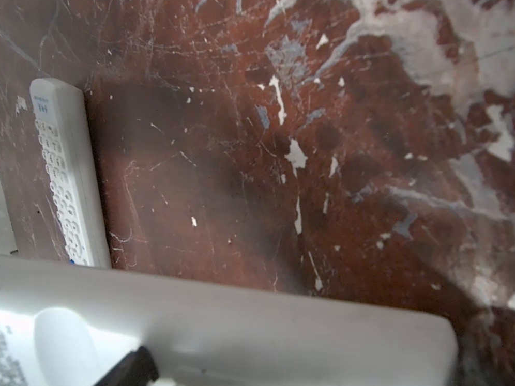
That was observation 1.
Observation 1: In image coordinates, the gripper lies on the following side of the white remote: right.
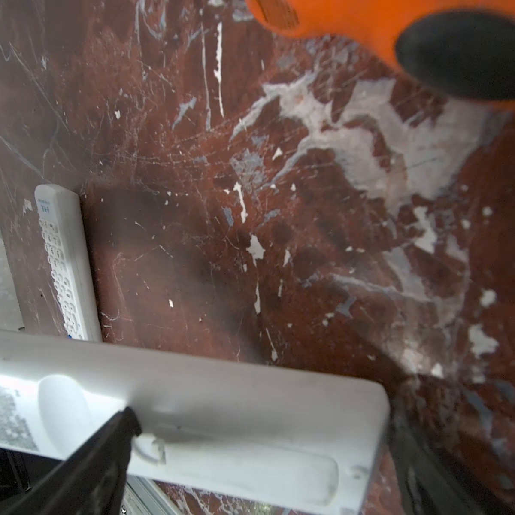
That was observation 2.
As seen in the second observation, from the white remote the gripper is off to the right.
